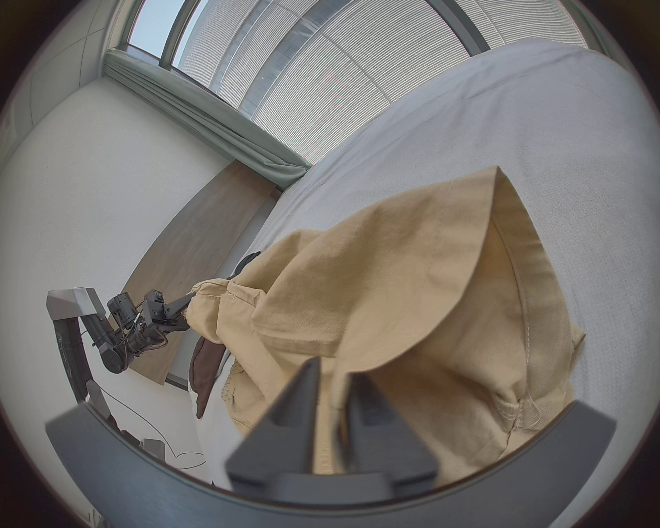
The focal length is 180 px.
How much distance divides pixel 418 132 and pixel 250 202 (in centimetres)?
115.7

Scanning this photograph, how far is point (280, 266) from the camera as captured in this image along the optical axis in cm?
20.6

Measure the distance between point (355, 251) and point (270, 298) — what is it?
66 millimetres

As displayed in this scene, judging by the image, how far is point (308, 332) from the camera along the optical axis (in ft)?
0.342

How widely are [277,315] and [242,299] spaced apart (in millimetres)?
139

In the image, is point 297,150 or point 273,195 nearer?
point 297,150

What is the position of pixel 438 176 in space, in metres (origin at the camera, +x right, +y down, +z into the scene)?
(0.127, -0.102, 0.175)

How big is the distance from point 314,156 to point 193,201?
34.13 inches

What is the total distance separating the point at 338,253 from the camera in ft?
0.317

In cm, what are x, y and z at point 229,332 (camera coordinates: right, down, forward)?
(-13.6, 9.3, 21.4)

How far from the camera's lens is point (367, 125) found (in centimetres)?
70.7

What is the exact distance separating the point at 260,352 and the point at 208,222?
105.3cm

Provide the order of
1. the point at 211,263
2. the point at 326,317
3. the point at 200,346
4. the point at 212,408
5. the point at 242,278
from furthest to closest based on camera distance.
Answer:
the point at 211,263 → the point at 200,346 → the point at 212,408 → the point at 242,278 → the point at 326,317

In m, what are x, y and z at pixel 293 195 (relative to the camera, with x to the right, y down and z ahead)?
(-0.190, -0.364, 0.900)

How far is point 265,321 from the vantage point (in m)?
0.117

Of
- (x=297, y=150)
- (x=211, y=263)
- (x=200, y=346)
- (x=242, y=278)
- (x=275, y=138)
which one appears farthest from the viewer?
(x=297, y=150)

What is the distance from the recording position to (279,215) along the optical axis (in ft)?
2.575

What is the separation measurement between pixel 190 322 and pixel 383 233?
0.327 meters

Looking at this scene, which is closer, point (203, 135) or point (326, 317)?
point (326, 317)

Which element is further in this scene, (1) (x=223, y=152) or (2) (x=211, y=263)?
(1) (x=223, y=152)

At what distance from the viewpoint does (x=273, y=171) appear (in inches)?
44.67

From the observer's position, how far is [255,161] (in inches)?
42.85

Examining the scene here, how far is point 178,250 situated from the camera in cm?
78.1
